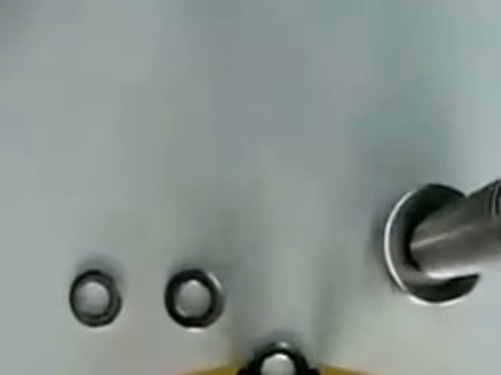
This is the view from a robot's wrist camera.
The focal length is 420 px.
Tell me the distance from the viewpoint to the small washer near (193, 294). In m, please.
0.130
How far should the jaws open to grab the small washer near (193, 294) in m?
0.019
